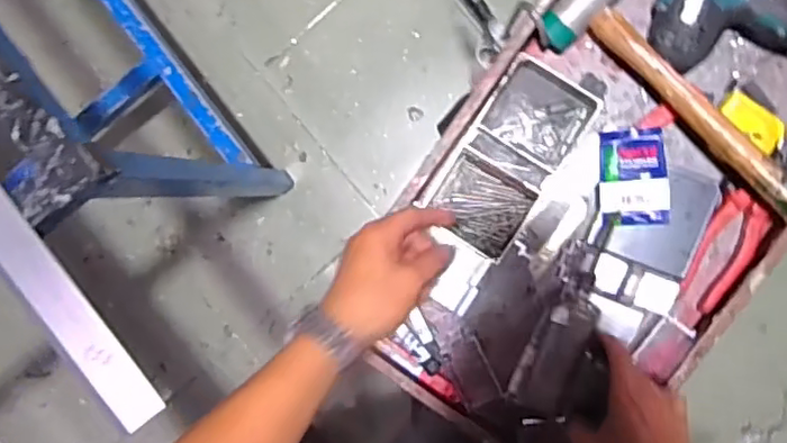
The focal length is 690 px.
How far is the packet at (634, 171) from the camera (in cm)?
72.4
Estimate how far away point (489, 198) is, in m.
0.745
